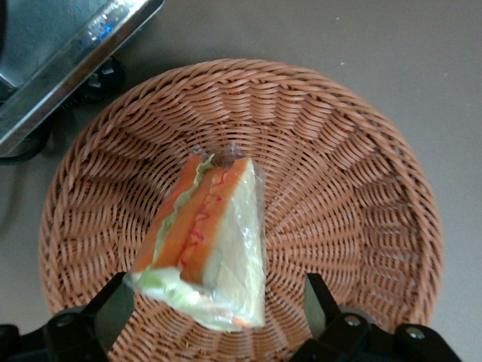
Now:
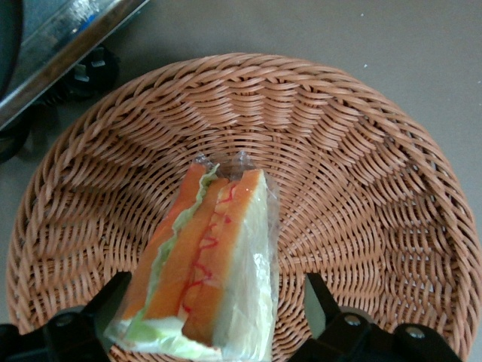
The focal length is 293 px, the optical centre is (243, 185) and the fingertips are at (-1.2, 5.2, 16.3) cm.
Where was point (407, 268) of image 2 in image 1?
[381, 241]
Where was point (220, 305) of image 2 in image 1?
[209, 258]
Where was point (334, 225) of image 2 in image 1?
[317, 206]
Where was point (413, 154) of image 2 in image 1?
[378, 141]
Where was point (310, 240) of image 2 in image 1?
[296, 219]
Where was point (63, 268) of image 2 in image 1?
[84, 248]
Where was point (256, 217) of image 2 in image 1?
[243, 196]
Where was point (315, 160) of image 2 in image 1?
[298, 148]
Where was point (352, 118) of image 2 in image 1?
[326, 111]
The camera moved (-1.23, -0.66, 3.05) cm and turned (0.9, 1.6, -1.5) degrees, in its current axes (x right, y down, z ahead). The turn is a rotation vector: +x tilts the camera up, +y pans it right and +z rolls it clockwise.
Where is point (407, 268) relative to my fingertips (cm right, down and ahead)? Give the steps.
Same point in image 1: (381, 241)
Lens distortion: small
With the camera's turn undone = (381, 241) rotated by (-0.9, -1.6, 1.5) degrees = (370, 249)
Shift in x = 370 − 407 = -37 px
Pixels from centre = 370 − 243 = 127 px
Depth = (focal length × move right − pixels from centre × move ahead) ÷ shift = (293 × (-1.23) − 127 × 3.05) ÷ (-37) = (-360.39 − 387.35) ÷ (-37) = -747.74 ÷ (-37) = 20.2 cm
Right of the camera = (x − centre x) × depth ÷ focal length = (407 − 243) × 20.2 ÷ 293 = 11.3 cm
Down from the camera = (y − centre y) × depth ÷ focal length = (268 − 185) × 20.2 ÷ 293 = 5.7 cm
From the fingertips = (right, down, depth) − fingertips = (11.3, 5.7, 20.2) − (-1.2, 5.2, 16.3) = (12.5, 0.5, 3.9) cm
Would the fingertips close on that exact spot? no
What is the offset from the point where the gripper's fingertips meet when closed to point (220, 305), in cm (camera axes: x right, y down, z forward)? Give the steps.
Same point in image 1: (209, 258)
Lens distortion: small
With the camera's turn undone = (209, 258) rotated by (-0.9, -1.6, 1.5) degrees = (199, 262)
Shift in y = 262 − 305 = -43 px
Pixels from centre = 262 − 185 = 77 px
Depth = (focal length × move down − pixels from centre × move ahead) ÷ shift = (293 × (-0.66) − 77 × 3.05) ÷ (-43) = (-193.38 − 234.85) ÷ (-43) = -428.23 ÷ (-43) = 10.0 cm
Right of the camera = (x − centre x) × depth ÷ focal length = (220 − 243) × 10.0 ÷ 293 = -0.8 cm
Down from the camera = (y − centre y) × depth ÷ focal length = (305 − 185) × 10.0 ÷ 293 = 4.1 cm
From the fingertips = (right, down, depth) − fingertips = (-0.8, 4.1, 10.0) − (-1.2, 5.2, 16.3) = (0.4, -1.1, -6.3) cm
Would the fingertips close on that exact spot? no
